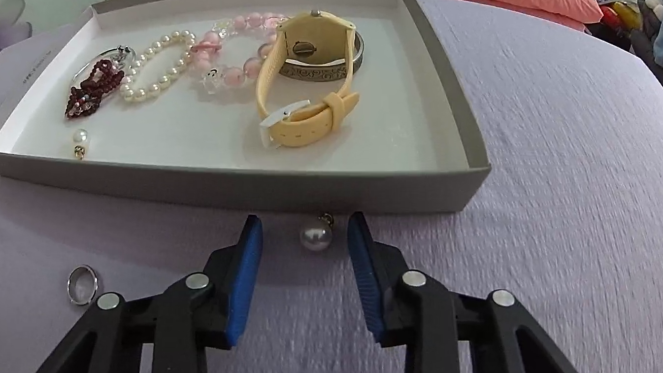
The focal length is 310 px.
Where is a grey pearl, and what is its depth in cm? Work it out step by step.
Location: (315, 234)
Edge pixels: (299, 235), (332, 235)
Span in pixels = 332 - 299 = 33 px
True span: about 1.3 cm
Distance = focal length * true span / span in pixels = 310 * 1.3 / 33 = 12.2 cm
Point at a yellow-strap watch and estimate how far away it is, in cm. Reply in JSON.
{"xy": [318, 36], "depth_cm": 17.2}
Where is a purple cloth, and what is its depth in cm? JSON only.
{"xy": [299, 372], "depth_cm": 9.0}
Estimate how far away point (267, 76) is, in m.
0.16
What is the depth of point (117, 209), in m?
0.14
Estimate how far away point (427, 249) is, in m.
0.12
